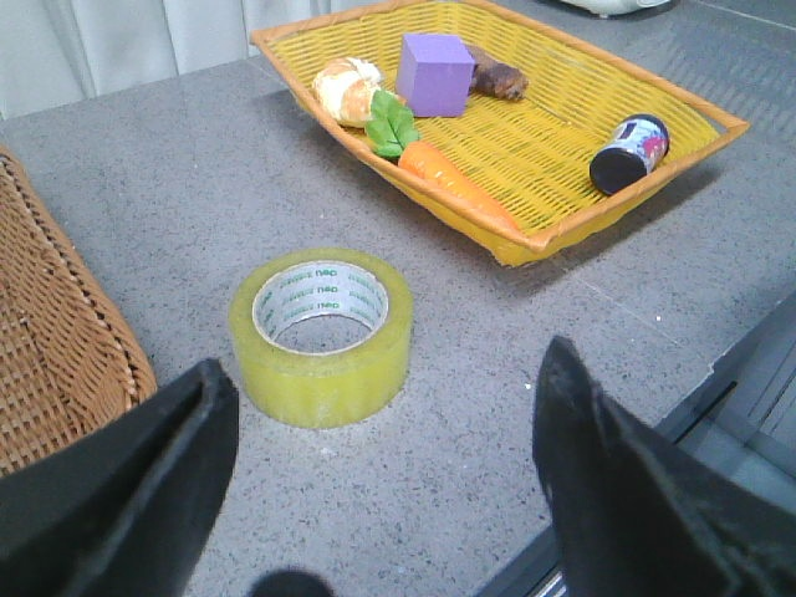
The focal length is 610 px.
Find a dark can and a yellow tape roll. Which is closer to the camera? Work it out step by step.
Dark can: at (637, 148), depth: about 50.4 cm
Yellow tape roll: at (332, 388), depth: about 33.8 cm
Comparison: 33.8 < 50.4
Answer: yellow tape roll
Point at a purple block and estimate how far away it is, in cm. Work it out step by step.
Position in the image: (435, 69)
Edges: (428, 116), (441, 34)
Apparent size = sqrt((441 - 428)^2 + (116 - 34)^2) = 83 px
Actual size: about 8.4 cm
Distance from the camera = focal length * actual size / apparent size = 610 * 8.4 / 83 = 61.7 cm
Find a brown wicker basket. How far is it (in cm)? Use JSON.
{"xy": [76, 367], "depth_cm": 34.2}
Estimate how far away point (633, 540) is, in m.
0.08
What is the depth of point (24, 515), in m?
0.06
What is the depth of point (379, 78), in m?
0.60
